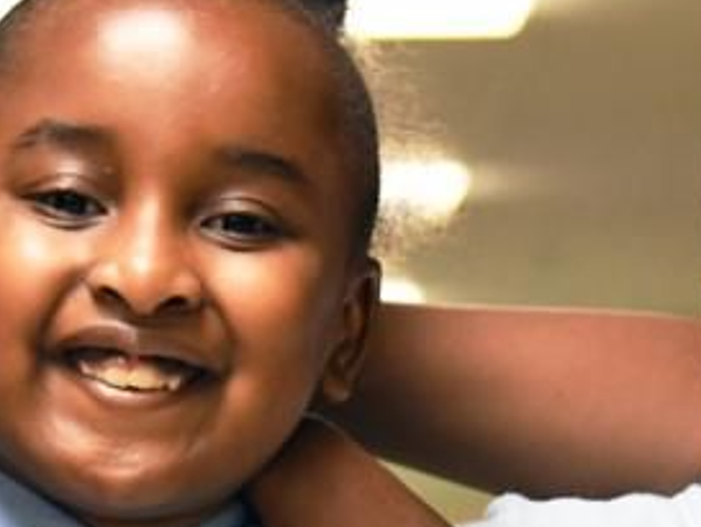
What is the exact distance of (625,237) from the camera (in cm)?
1280

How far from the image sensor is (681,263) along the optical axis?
12.9 m

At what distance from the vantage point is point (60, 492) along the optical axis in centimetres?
166

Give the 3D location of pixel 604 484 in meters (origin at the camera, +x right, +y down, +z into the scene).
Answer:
(0.13, 0.11, 1.90)

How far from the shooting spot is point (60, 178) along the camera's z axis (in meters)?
1.65

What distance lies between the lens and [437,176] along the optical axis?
6.49 feet

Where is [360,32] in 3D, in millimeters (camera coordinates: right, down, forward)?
(5, -121, 1943)

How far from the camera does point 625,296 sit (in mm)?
13960

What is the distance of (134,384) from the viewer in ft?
5.31

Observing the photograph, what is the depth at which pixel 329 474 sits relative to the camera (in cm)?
170

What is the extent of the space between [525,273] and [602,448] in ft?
37.6

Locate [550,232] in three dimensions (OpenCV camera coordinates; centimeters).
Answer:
(67, -11, 1265)

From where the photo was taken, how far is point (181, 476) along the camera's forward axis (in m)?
1.63
